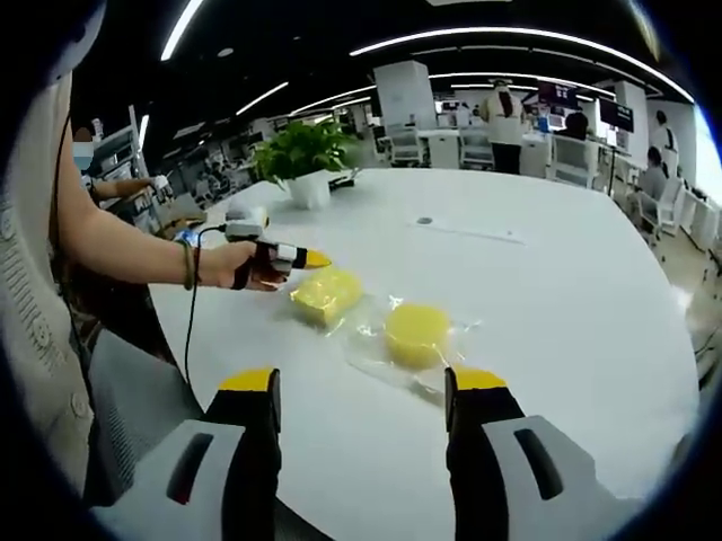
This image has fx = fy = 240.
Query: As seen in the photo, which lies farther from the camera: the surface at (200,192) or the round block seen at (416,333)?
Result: the surface at (200,192)
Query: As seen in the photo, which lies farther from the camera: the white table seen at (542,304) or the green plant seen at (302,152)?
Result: the green plant
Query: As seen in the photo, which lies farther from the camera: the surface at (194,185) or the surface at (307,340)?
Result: the surface at (194,185)
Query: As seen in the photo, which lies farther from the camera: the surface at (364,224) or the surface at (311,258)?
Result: the surface at (364,224)
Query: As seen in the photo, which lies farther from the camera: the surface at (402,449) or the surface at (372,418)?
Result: the surface at (372,418)
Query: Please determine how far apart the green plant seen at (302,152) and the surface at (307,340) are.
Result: 601 mm
